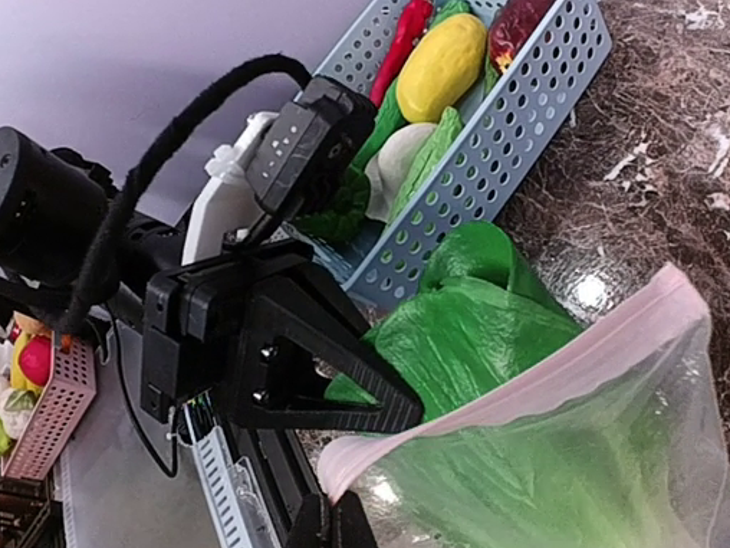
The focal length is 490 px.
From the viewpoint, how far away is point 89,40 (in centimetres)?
48.8

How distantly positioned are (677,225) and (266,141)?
0.781 feet

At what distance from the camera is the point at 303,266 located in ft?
0.693

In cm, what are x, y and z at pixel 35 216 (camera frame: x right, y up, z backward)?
(-13.1, 2.3, -16.5)

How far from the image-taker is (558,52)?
0.292 meters

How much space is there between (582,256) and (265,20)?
19.64 inches

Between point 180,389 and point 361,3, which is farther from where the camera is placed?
point 361,3

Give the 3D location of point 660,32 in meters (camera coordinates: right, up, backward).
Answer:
(0.229, 0.181, -0.300)

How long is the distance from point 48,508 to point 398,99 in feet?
2.533

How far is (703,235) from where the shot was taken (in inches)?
9.49

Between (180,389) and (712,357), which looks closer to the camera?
(180,389)

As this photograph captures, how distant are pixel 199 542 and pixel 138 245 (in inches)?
13.08

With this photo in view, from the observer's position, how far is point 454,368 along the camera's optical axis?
17.9cm

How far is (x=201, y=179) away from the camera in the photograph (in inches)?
26.31

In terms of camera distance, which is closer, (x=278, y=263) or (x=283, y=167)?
(x=283, y=167)

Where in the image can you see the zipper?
(515,399)

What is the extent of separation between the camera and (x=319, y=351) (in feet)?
0.597

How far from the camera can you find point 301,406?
0.644 feet
